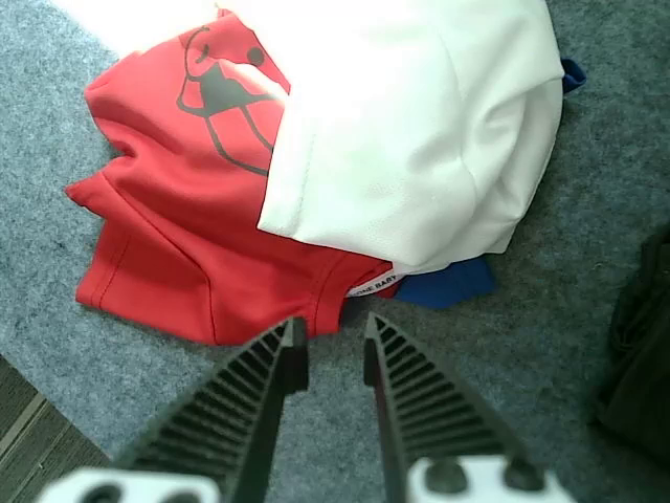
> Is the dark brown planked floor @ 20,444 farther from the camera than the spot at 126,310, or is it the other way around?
The dark brown planked floor @ 20,444 is more distant.
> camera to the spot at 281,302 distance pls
Approximately 25.2 cm.
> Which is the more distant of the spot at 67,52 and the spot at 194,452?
Probably the spot at 67,52.
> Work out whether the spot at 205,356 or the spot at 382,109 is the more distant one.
Looks like the spot at 205,356.
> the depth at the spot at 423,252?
Looks like 19.9 cm.
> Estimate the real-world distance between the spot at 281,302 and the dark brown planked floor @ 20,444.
It's about 106.0 cm.
